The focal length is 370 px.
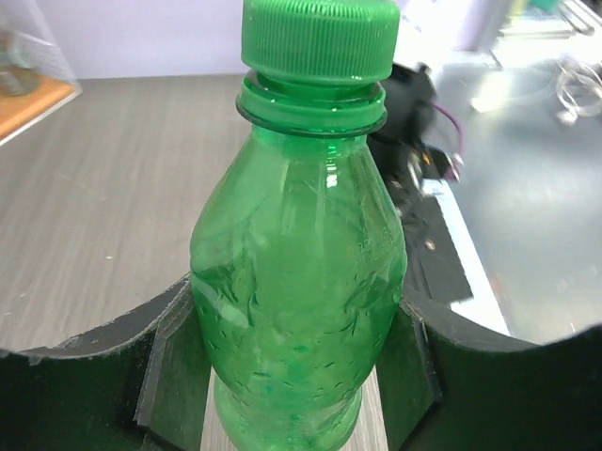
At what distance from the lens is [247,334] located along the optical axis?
94mm

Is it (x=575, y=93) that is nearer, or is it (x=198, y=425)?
(x=198, y=425)

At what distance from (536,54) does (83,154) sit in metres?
0.794

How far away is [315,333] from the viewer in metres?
0.092

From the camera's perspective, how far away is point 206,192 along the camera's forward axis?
476mm

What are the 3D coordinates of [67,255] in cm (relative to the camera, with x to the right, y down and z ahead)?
(-26.8, 3.2, 41.8)

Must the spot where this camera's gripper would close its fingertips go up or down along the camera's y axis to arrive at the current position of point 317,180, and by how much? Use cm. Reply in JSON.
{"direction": "up", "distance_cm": 2.9}

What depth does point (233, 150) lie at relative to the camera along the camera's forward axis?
52.2cm

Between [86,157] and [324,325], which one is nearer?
[324,325]

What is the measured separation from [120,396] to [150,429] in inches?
0.72

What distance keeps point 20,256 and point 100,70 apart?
0.394 metres

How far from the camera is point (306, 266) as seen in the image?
8.6cm

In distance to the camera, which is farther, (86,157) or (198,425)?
(86,157)

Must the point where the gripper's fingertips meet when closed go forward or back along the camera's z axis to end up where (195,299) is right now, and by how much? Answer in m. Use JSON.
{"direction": "back", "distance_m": 0.043}

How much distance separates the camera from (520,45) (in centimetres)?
69.7

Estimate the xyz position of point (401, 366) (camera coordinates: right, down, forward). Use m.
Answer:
(0.027, 0.038, 0.099)

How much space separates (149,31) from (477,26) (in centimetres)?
56.1

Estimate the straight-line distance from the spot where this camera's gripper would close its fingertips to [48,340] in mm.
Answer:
335

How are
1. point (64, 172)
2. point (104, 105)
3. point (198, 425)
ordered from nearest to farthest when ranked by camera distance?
1. point (198, 425)
2. point (64, 172)
3. point (104, 105)

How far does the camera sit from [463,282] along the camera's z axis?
39.7cm

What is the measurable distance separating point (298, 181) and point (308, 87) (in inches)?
0.81

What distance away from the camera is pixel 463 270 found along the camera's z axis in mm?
406

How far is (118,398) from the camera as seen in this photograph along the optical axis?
63 millimetres

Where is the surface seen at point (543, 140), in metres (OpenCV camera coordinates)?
(0.352, -0.127, 0.532)

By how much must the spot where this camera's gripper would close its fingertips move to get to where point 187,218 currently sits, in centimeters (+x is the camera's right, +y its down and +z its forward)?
(-13.6, -2.9, 30.1)

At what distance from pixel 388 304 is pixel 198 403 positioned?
65mm

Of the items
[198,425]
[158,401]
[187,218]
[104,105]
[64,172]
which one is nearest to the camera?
[158,401]
